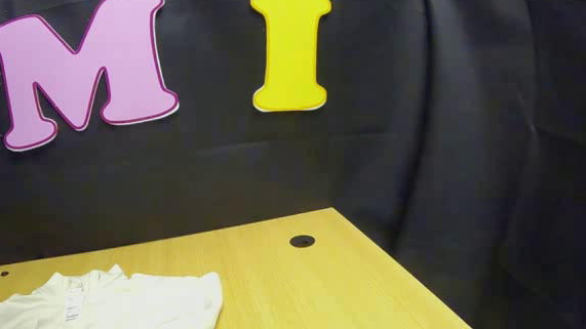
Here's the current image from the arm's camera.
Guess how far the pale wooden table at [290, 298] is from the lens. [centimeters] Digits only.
49

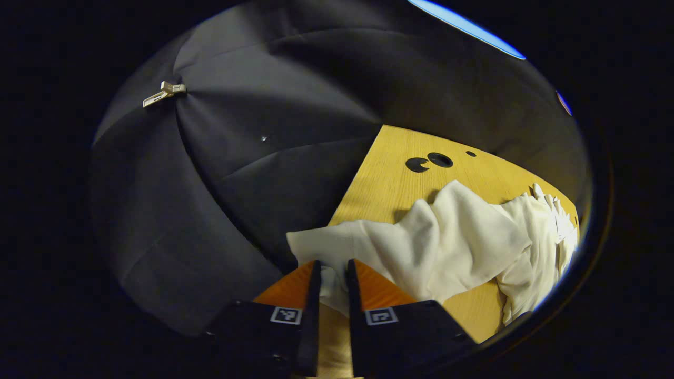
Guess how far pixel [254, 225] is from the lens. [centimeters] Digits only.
44

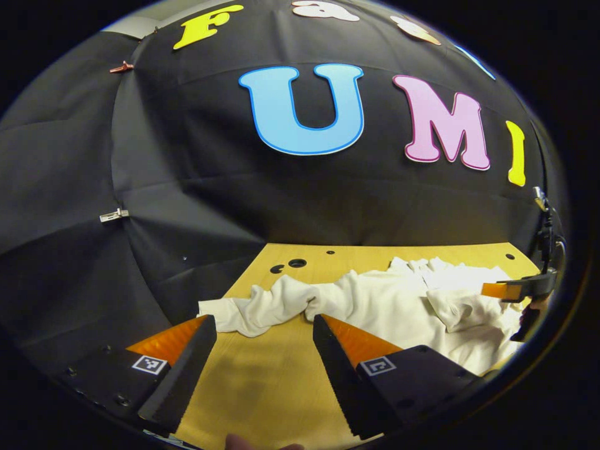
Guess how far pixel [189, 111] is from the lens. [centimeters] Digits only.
46

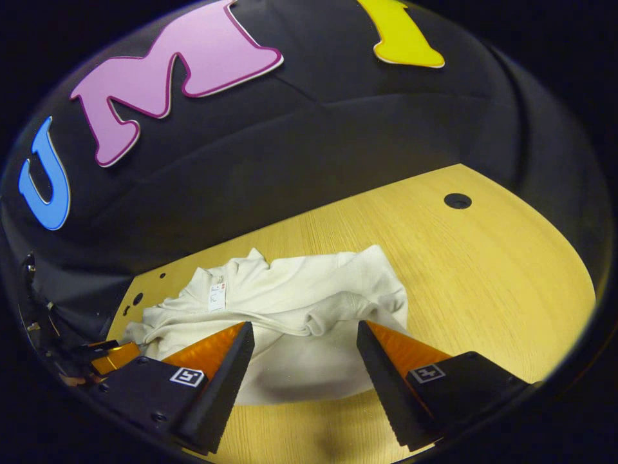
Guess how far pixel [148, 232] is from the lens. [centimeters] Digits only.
38

